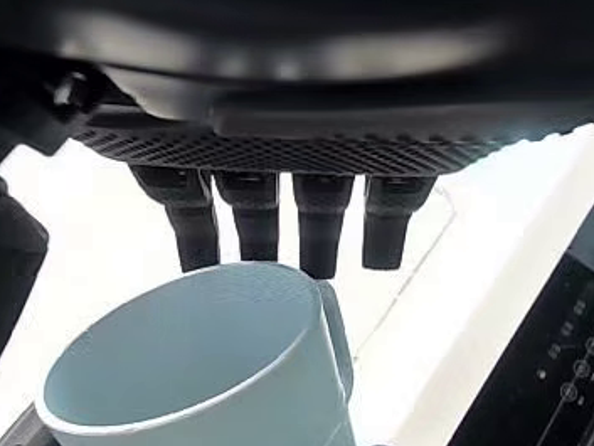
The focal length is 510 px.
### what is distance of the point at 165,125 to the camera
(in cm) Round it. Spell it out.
eight centimetres

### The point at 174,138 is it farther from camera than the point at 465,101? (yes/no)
yes

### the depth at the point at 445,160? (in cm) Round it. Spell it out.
nine centimetres

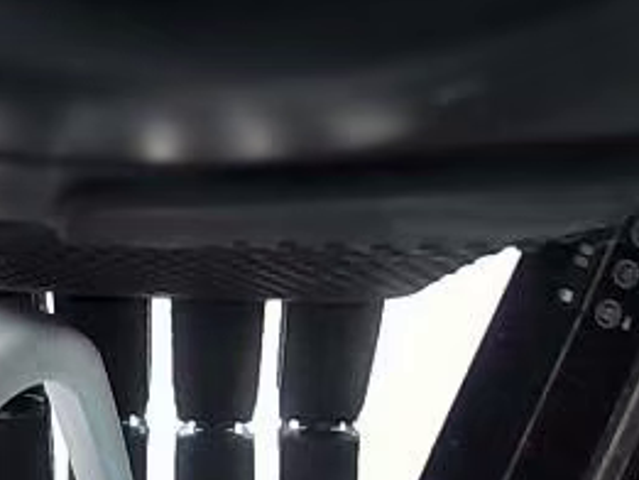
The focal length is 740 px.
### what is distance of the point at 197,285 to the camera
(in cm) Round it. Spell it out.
ten centimetres

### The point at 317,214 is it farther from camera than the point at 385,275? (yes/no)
no

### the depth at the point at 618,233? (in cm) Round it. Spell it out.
forty-nine centimetres

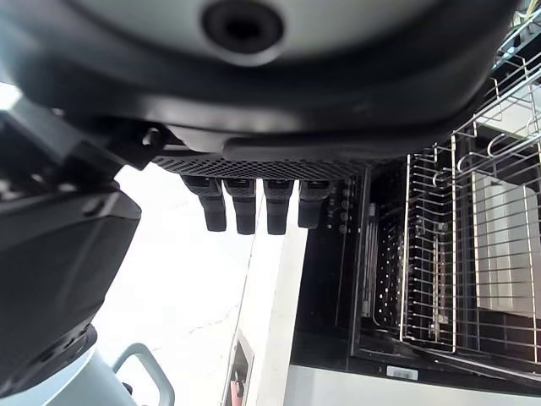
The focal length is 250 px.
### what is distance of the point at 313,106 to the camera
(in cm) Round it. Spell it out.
five centimetres

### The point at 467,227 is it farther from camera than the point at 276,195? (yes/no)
yes

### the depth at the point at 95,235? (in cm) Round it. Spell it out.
seven centimetres

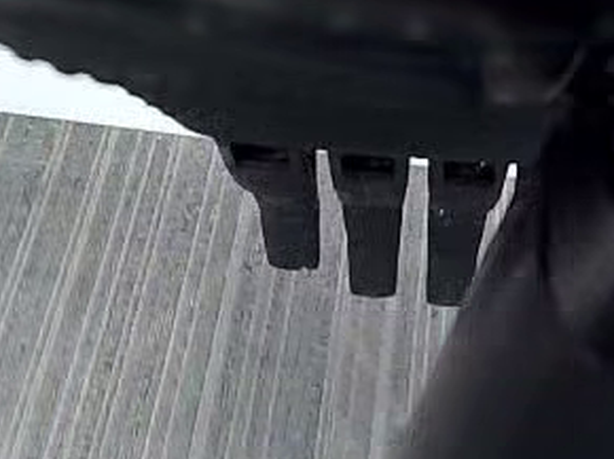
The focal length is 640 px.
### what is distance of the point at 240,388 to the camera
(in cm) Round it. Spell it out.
sixty-six centimetres

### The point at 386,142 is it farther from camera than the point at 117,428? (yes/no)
no

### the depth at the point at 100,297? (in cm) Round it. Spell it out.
seventy-one centimetres

